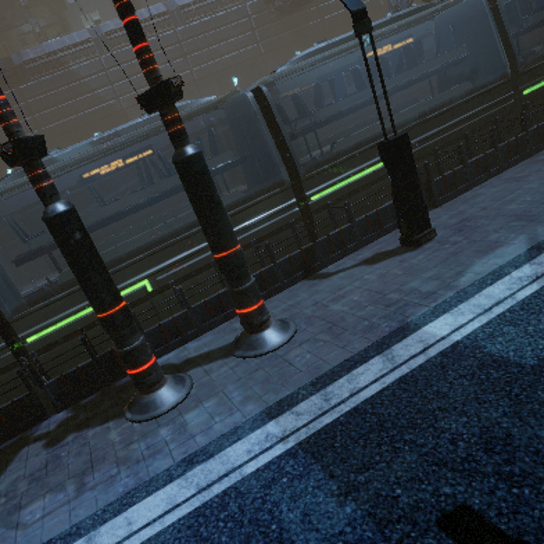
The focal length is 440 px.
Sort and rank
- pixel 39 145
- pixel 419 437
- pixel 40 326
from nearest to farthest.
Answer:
pixel 419 437 < pixel 39 145 < pixel 40 326

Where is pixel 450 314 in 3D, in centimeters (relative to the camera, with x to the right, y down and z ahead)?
(288, 73, 755)

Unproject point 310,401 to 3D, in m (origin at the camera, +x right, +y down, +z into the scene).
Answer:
(0.55, 1.96, 6.59)

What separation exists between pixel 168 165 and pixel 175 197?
665 centimetres

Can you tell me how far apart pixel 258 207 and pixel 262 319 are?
173 inches

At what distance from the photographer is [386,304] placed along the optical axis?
8.63 metres

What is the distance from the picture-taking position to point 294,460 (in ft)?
18.2

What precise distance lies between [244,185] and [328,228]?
6.78m

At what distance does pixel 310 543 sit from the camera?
437cm

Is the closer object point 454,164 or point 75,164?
point 454,164

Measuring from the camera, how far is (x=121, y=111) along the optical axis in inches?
1290

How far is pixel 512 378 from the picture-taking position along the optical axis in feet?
18.7

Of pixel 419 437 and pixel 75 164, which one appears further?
pixel 75 164

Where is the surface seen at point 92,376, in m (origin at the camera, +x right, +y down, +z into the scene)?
(-4.04, 2.36, 9.44)

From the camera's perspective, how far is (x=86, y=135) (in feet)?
105

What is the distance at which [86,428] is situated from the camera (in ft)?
26.7

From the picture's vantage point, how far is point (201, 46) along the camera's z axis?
113 ft

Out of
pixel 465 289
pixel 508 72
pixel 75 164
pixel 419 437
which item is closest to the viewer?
pixel 419 437

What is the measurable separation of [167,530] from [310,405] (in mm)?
2591

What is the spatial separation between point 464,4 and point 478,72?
2073 mm

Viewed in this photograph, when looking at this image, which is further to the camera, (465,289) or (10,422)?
(10,422)

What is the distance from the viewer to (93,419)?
329 inches

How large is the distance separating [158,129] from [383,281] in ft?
41.2
